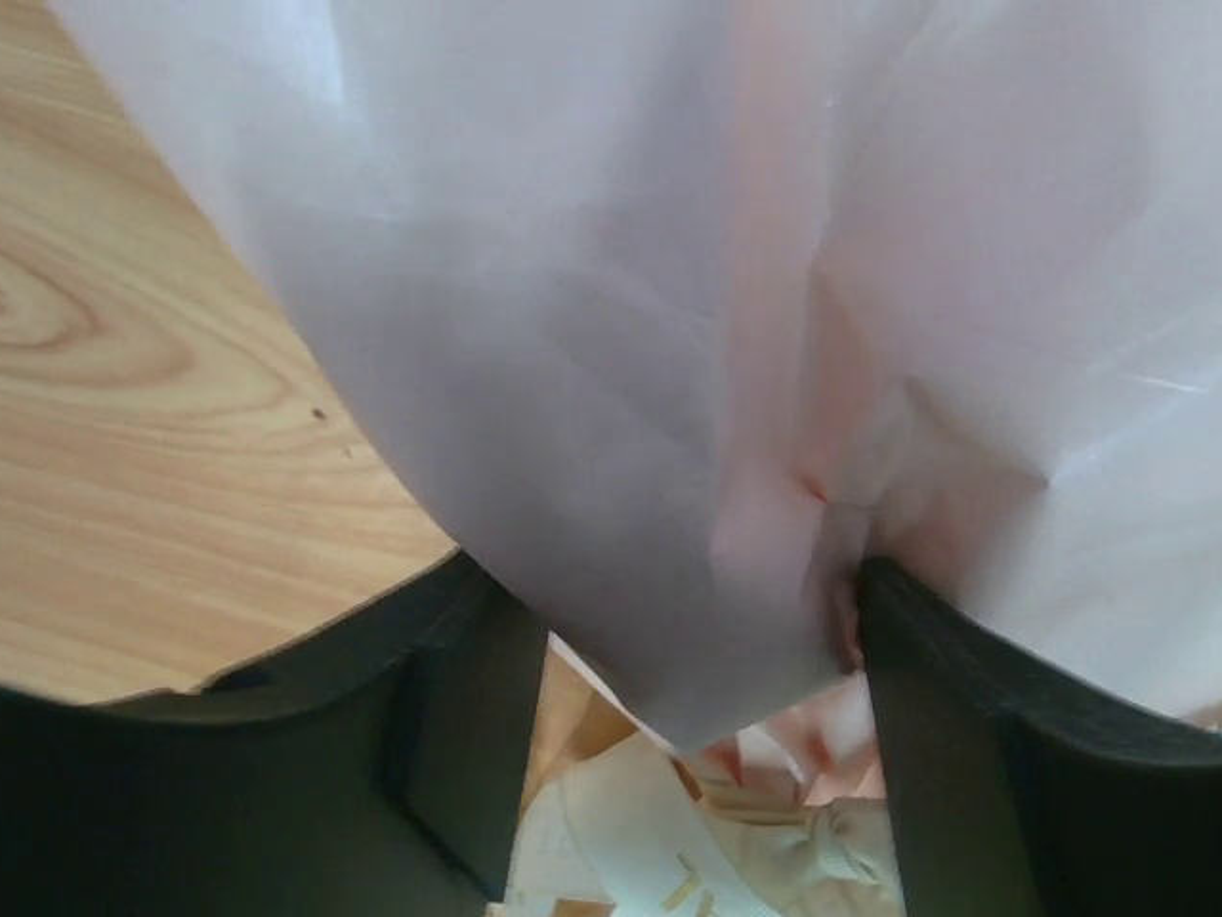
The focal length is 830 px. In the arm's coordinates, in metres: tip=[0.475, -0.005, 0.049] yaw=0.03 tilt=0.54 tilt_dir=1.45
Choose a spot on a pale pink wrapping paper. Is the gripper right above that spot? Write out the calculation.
Pale pink wrapping paper: at (999, 291)
Where the gripper would land: (715, 569)
Gap right in the picture: about 0.043 m
Gap up in the picture: about 0.051 m
Picture right, in the arm's axes = (cos(yaw), sin(yaw)) = (cos(0.03), sin(0.03)) = (1.000, 0.030)
Picture up, in the arm's axes = (-sin(yaw), cos(yaw)) = (-0.030, 1.000)
Move = gap right * picture right + gap up * picture up = 0.043 * (1.000, 0.030) + 0.051 * (-0.030, 1.000) = (0.041, 0.052) m
New position = tip + move = (0.475, -0.005) + (0.041, 0.052) = (0.516, 0.047) m
Distance to move = sqrt(0.041^2 + 0.052^2) = 0.066 m
Lined up (within 0.02 m)? 0.066 >= 0.02, so no
